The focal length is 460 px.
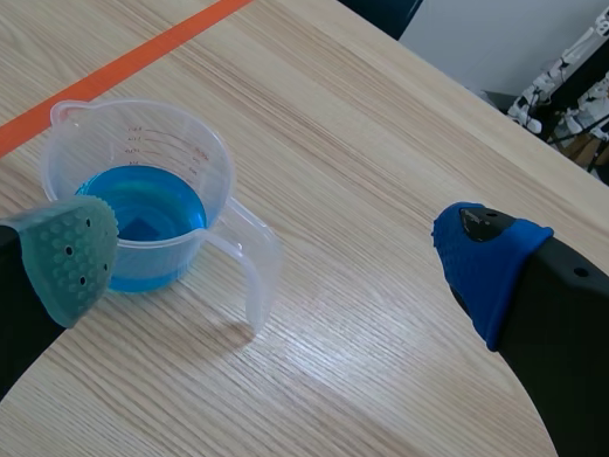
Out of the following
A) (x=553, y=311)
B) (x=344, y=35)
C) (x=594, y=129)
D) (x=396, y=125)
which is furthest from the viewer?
(x=594, y=129)

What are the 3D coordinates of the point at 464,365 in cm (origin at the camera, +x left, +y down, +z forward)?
(-12.0, 10.2, 34.2)

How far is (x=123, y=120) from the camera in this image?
0.26m

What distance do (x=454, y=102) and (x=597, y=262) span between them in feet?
0.74

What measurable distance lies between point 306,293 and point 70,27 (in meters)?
0.29

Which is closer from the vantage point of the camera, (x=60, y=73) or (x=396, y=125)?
(x=60, y=73)

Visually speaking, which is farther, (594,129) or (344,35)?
(594,129)

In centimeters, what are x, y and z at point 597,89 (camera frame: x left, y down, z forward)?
(-108.2, -51.2, 161.1)

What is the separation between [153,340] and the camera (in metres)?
0.28

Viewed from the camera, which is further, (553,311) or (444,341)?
(444,341)

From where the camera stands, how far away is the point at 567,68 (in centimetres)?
156.5

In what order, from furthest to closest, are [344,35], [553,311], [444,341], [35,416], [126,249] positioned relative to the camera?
[344,35] → [444,341] → [35,416] → [126,249] → [553,311]

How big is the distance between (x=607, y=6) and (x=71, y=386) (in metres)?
1.80

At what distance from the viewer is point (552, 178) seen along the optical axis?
0.50m

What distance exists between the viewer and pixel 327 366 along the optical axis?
0.31 m

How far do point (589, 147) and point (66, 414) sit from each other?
1.93 metres

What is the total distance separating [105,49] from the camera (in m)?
0.38

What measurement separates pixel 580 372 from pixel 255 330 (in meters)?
0.24

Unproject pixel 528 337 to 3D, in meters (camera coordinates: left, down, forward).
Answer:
(-0.045, 0.022, 0.090)

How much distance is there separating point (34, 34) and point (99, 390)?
0.28m

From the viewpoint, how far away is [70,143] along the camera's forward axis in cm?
24.0

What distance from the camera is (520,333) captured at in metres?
0.09

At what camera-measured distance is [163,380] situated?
0.27 meters
